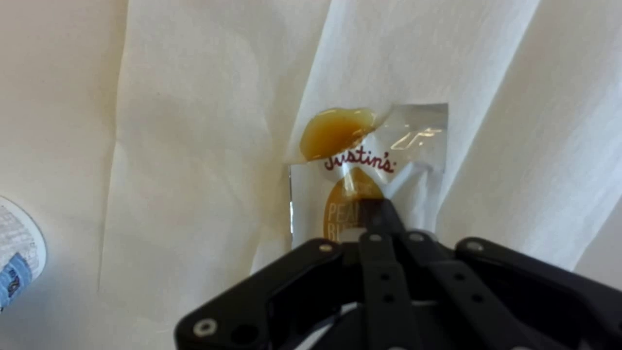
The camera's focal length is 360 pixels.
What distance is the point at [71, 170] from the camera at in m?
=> 0.177
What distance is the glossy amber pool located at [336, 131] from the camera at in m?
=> 0.157
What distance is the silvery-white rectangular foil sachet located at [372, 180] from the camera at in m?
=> 0.158
